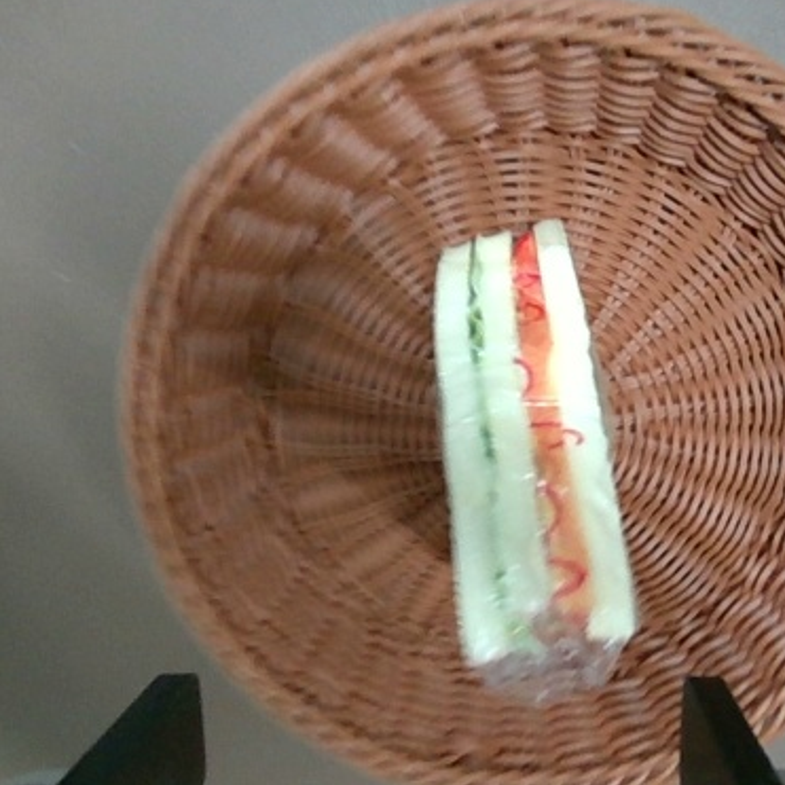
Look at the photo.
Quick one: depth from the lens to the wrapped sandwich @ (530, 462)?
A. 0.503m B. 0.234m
B
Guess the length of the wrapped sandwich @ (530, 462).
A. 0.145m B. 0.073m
A
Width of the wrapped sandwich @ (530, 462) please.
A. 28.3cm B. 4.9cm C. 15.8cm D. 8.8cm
B
